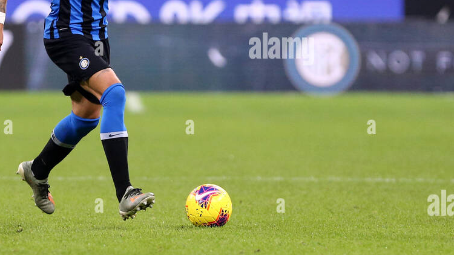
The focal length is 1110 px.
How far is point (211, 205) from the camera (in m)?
6.316
